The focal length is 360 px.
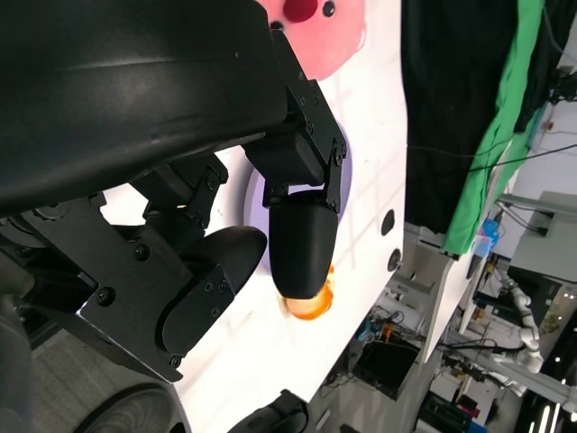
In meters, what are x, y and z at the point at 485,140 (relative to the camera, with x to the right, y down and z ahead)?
(0.467, -0.186, 0.863)

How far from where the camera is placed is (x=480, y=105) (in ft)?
2.71

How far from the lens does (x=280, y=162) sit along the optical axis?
0.408ft

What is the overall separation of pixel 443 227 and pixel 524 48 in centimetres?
49.6

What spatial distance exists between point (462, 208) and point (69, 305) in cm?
103.7

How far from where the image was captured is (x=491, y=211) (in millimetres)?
1450

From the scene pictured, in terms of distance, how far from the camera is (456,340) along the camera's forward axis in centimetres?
223.9

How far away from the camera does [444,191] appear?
3.247ft

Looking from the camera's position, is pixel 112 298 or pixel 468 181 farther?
pixel 468 181

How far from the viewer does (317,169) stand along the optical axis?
129mm

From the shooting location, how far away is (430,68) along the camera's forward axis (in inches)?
31.72

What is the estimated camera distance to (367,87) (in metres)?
0.51

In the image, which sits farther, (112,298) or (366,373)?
(366,373)

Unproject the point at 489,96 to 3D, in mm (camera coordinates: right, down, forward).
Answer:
(446, -275, 809)

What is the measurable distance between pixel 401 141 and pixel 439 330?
1036mm

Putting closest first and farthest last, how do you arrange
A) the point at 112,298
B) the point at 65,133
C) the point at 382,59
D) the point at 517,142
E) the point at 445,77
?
the point at 65,133 → the point at 112,298 → the point at 382,59 → the point at 445,77 → the point at 517,142

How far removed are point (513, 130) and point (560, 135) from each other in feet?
2.22

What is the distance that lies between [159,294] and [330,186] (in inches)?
2.98

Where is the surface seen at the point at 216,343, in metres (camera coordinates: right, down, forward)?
(-0.088, 0.146, 0.410)

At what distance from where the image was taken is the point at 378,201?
66.4 cm

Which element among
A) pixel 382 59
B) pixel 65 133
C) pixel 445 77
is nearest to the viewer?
pixel 65 133

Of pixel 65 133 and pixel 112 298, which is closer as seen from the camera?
pixel 65 133

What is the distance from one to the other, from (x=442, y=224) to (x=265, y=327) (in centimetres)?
75.5
